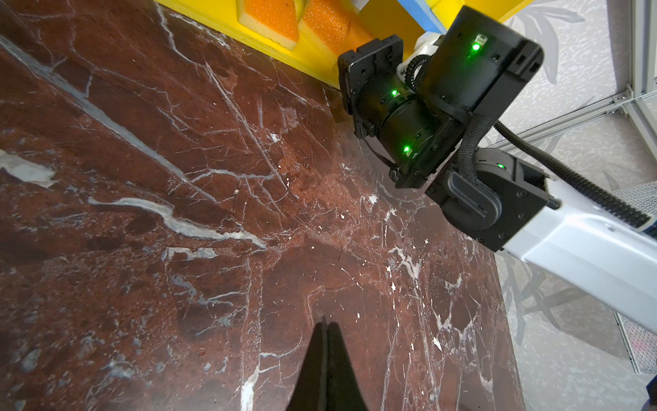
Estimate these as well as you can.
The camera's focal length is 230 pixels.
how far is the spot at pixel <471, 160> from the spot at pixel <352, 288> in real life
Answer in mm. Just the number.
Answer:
182
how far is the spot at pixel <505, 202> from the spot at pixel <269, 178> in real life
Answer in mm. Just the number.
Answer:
212
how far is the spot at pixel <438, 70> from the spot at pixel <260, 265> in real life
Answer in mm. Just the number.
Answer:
216
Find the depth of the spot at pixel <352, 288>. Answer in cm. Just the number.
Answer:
28.1
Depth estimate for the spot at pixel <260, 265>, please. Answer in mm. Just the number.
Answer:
214
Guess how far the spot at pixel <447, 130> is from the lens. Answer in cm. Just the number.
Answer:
19.6
